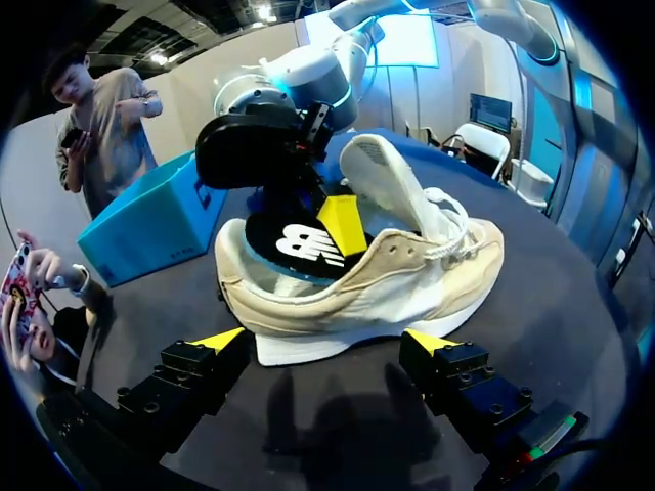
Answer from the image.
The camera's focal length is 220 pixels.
does the surface at <186, 278> sit closer to the lens than the surface at <173, 153> does
yes
Guess how far the surface at <347, 262> is from the lens.
about 0.138 m
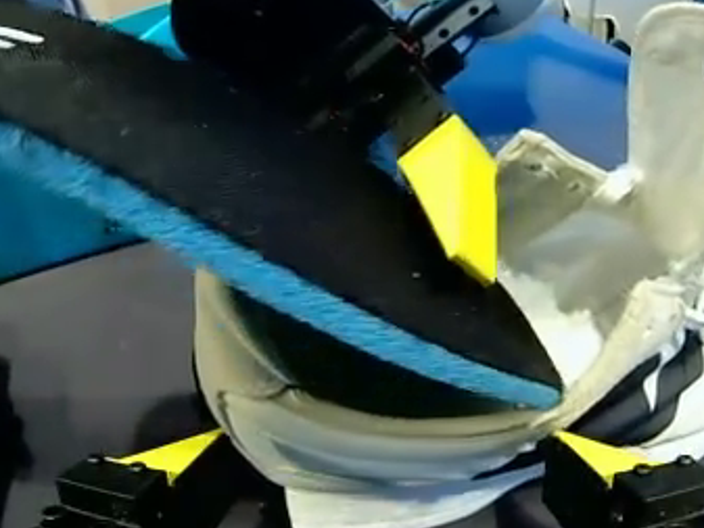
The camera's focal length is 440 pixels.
does the surface at <316, 430> sit closer to the lens than the surface at <636, 489> does
no
Guess how far the surface at <669, 347> is from the lens.
about 0.114 m
